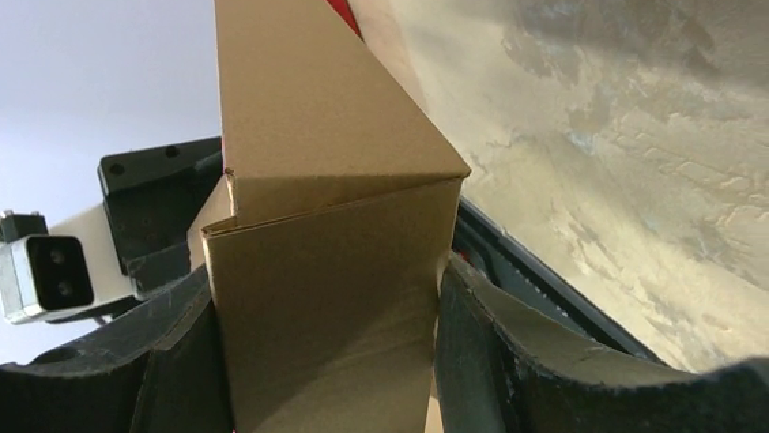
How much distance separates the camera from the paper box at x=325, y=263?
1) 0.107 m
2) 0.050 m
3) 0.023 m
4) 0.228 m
1)

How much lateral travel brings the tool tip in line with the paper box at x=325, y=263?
0.002 m to the left.

